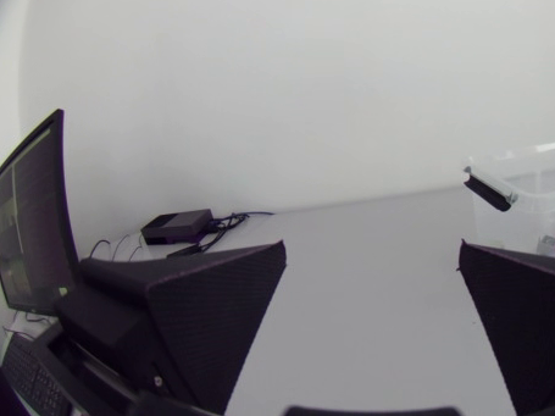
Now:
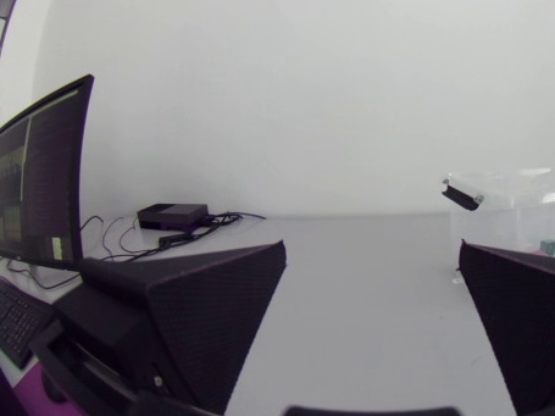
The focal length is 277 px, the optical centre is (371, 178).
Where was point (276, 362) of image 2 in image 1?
[306, 395]
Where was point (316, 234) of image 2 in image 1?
[328, 228]
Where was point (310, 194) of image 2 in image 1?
[316, 183]
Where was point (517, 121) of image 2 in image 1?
[529, 83]
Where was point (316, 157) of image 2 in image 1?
[317, 144]
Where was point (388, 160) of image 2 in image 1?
[395, 137]
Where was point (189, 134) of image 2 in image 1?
[180, 138]
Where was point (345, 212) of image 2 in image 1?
[356, 198]
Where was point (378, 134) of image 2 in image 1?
[382, 111]
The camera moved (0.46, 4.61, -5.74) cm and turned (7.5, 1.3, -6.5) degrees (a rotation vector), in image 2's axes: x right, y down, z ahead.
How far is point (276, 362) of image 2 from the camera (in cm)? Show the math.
Same point in image 1: (306, 395)
Lens distortion: too large to triangulate
Estimated depth: about 25.6 cm
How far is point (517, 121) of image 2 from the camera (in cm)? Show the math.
Same point in image 1: (529, 83)
Lens distortion: too large to triangulate
Estimated depth: about 76.6 cm
